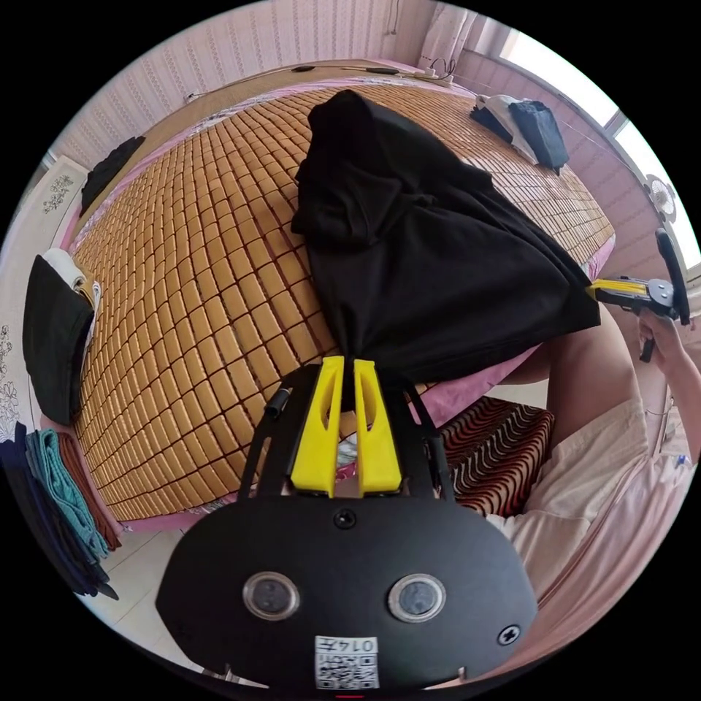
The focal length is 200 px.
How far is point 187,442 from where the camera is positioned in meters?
0.192

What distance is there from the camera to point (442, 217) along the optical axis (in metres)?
0.215

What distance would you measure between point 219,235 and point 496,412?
56.1 centimetres

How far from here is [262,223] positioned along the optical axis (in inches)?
9.00

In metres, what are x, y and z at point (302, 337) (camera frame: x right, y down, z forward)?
(-0.054, -0.020, 0.214)

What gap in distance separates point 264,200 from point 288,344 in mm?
230

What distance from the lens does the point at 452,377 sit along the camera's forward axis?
225mm

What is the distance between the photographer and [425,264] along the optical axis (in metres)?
0.219

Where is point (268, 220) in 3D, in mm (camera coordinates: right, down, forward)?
(-116, -186, 229)

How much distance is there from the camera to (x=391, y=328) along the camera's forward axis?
0.689 ft

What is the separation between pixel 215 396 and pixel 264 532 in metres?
0.209

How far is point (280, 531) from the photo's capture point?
0.134 ft

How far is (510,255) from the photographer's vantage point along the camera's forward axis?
0.225 meters

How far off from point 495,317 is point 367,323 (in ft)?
0.551

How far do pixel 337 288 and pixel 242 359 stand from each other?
0.130m

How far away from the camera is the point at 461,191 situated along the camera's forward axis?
22.9 centimetres

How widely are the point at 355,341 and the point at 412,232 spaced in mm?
155

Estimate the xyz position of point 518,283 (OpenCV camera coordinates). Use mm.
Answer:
(230, -102, 222)
